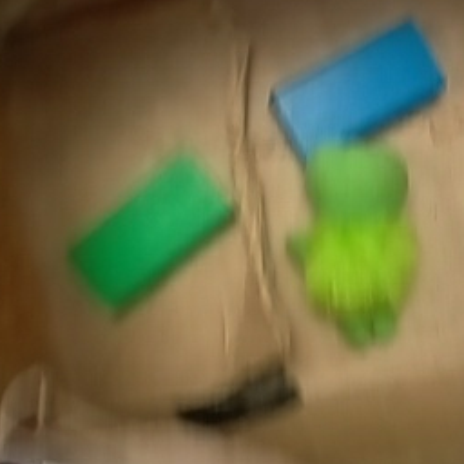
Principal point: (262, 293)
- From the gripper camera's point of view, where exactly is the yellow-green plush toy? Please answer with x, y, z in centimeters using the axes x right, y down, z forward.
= 3.5, -1.9, 22.2
